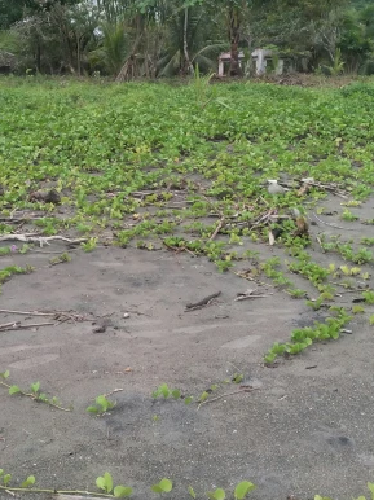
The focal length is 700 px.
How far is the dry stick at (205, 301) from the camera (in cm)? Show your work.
Edges: (185, 310), (221, 295)
Real size ≈ 20.4 cm
Apparent size = √((221 − 185)² + (310 − 295)²) = 39 px
Depth = focal length × real size ÷ apparent size = 700 × 20.4 ÷ 39 = 366.2 cm
